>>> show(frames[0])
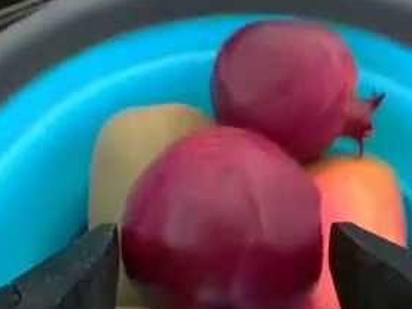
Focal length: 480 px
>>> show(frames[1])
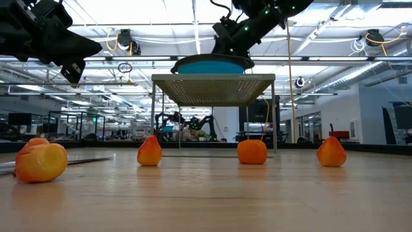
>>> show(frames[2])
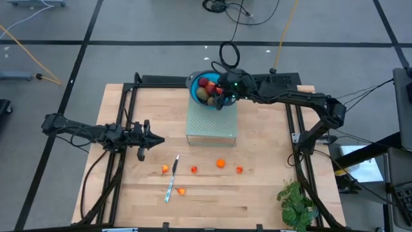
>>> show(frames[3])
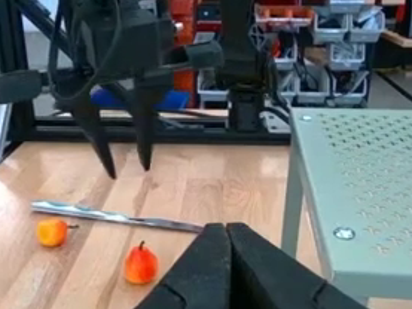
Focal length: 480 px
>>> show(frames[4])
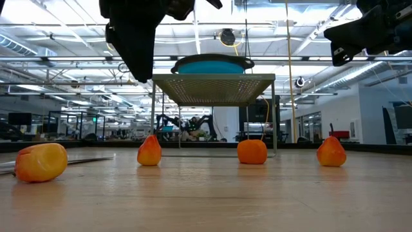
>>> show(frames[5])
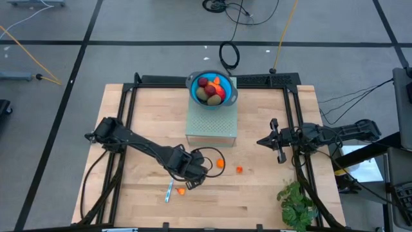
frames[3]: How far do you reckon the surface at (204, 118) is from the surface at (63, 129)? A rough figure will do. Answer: 9 in
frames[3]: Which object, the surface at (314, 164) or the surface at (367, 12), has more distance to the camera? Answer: the surface at (367, 12)
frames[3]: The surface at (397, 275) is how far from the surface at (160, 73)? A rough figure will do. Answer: 9 in
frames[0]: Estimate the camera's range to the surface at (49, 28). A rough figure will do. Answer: 6 in
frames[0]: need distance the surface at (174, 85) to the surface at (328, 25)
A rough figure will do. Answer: 2 in
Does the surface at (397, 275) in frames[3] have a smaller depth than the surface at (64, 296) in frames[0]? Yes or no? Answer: no
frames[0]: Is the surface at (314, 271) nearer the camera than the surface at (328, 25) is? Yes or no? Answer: yes
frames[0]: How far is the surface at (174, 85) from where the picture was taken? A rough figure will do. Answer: 7 in
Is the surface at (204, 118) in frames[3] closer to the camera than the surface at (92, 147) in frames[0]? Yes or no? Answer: no
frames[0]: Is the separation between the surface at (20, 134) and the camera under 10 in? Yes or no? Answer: yes
